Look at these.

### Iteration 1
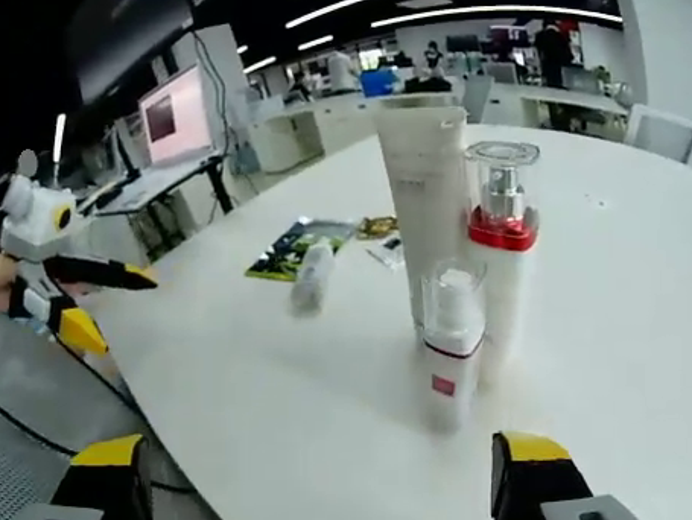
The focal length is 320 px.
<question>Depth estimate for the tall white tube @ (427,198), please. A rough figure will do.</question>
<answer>18 cm</answer>
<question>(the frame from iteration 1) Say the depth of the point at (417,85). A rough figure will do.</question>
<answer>238 cm</answer>
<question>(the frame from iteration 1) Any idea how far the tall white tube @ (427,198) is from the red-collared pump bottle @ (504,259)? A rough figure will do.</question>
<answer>6 cm</answer>

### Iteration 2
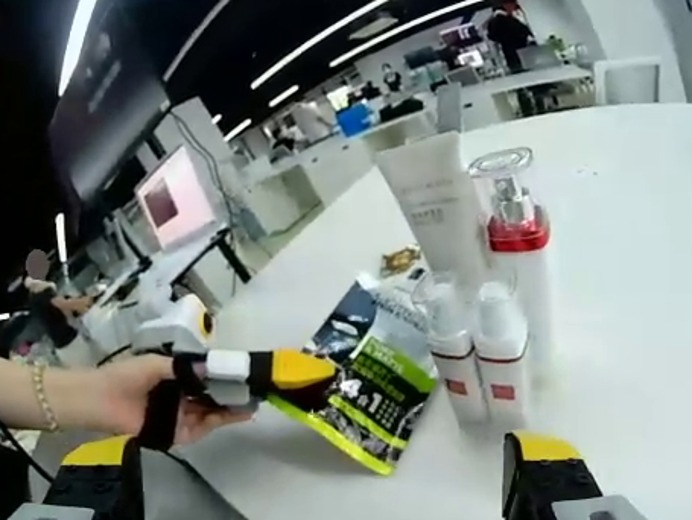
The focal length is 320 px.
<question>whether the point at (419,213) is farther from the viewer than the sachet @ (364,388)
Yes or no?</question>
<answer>no</answer>
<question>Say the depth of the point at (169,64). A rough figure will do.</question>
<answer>290 cm</answer>
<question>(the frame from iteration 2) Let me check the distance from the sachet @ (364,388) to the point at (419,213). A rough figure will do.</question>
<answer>14 cm</answer>
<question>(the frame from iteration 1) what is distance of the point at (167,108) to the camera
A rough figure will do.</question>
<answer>71 cm</answer>
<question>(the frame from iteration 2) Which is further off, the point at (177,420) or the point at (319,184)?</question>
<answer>the point at (319,184)</answer>
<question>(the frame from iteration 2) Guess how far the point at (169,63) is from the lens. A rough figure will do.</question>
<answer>287 cm</answer>
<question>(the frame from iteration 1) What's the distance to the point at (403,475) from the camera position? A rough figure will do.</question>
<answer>17 cm</answer>
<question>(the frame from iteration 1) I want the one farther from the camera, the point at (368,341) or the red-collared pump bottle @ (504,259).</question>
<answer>the point at (368,341)</answer>
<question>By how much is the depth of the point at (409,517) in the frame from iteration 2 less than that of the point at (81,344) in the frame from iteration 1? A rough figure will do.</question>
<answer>3 cm</answer>
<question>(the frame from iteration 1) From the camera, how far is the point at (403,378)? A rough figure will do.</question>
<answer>24 cm</answer>
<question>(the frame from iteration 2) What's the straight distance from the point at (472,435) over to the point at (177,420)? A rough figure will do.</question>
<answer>24 cm</answer>
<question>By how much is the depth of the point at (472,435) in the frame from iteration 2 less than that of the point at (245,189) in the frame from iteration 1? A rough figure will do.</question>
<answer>328 cm</answer>
